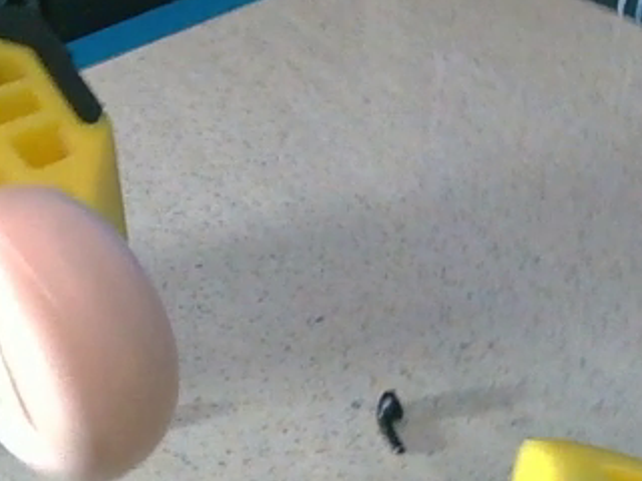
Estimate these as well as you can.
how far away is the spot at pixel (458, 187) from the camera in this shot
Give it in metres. 0.570
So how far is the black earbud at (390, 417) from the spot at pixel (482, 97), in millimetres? 314
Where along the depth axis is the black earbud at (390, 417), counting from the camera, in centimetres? 43.2
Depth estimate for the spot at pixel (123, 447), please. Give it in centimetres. 11.3
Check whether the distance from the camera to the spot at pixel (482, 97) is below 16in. No.
